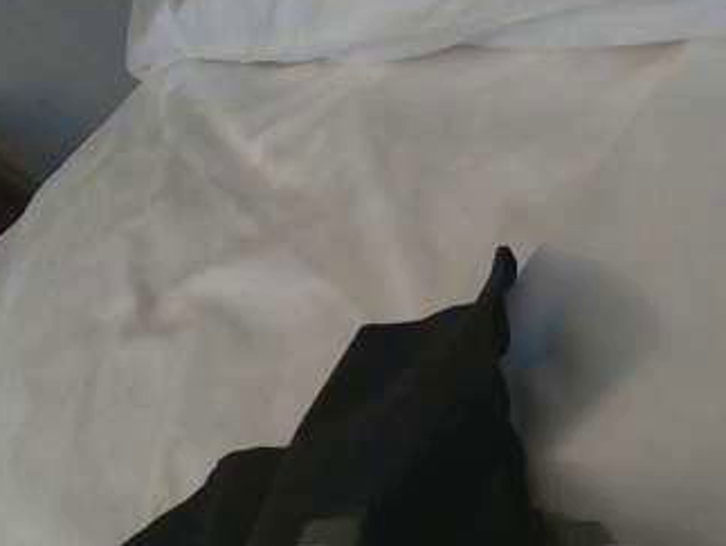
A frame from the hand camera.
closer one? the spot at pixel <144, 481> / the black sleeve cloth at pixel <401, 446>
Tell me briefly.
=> I'd say the black sleeve cloth at pixel <401, 446>.
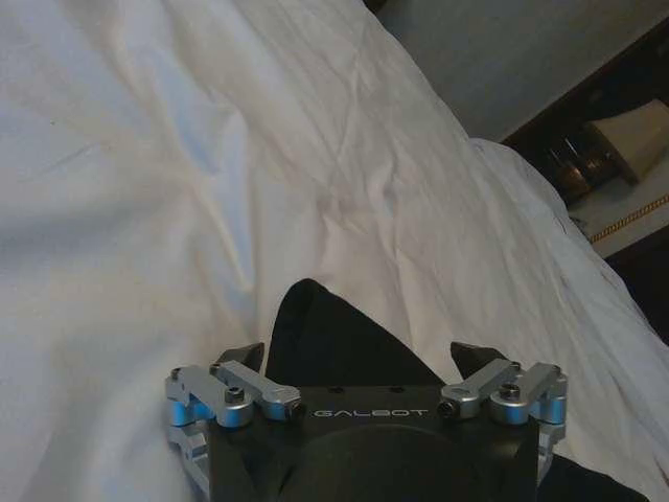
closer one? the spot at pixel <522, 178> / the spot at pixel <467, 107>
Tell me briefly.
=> I'd say the spot at pixel <522, 178>.
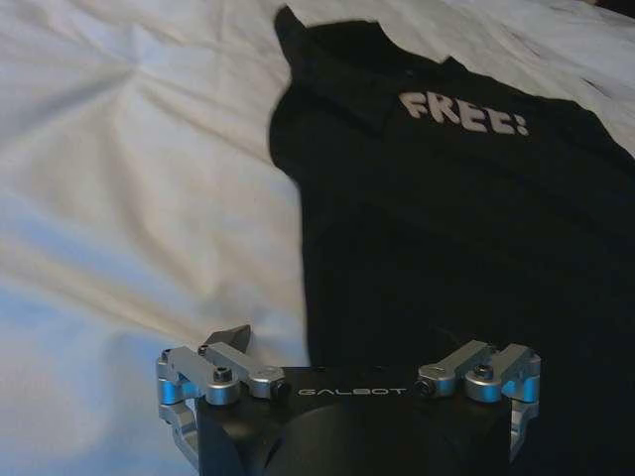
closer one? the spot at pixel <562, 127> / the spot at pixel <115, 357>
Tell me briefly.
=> I'd say the spot at pixel <115, 357>.
